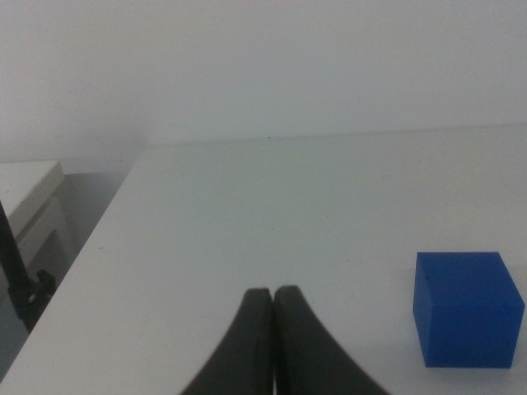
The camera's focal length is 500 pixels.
Where would you grab the blue cube near <468, 302>, its right or left side, to pull it out toward the nearest side edge of the image? -> Right
Suppose a toy car drives from the blue cube near <468, 302> straight to the photo's right side. Does it have to cross the middle of the photo? -> No
